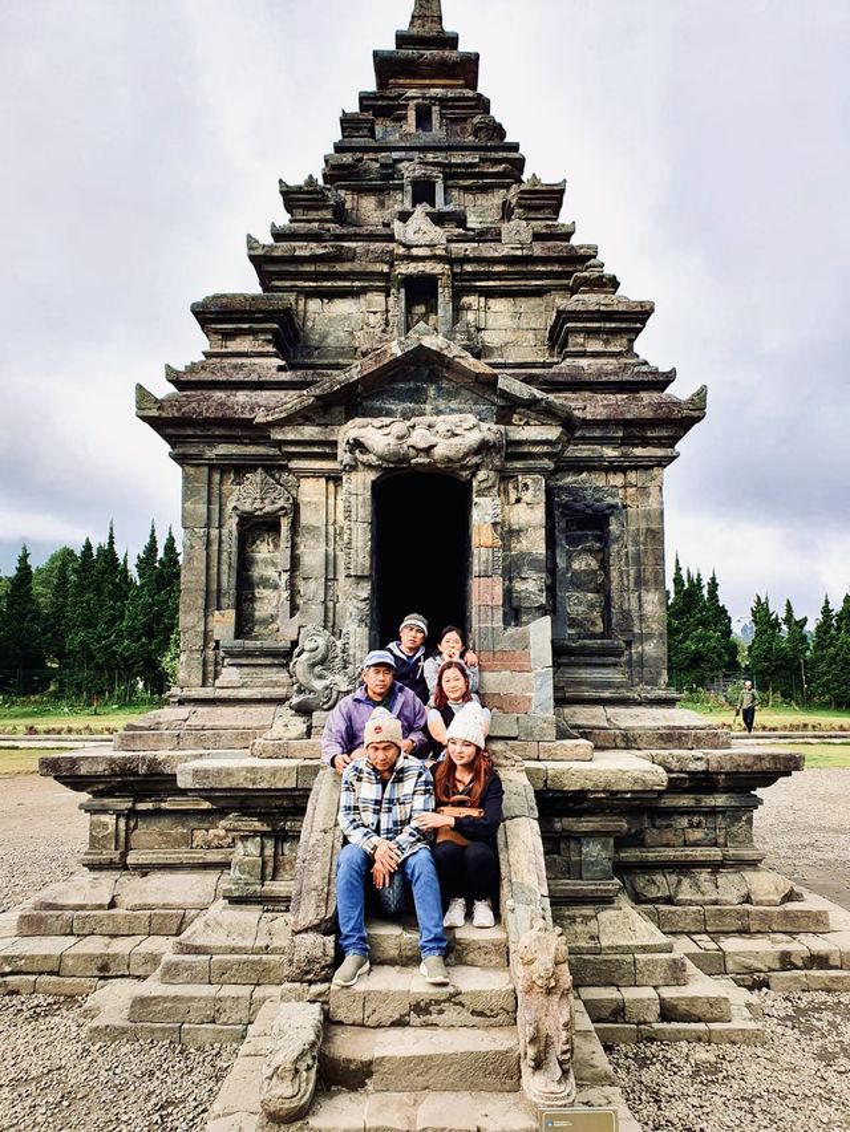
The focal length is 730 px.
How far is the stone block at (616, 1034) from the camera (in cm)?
567.6
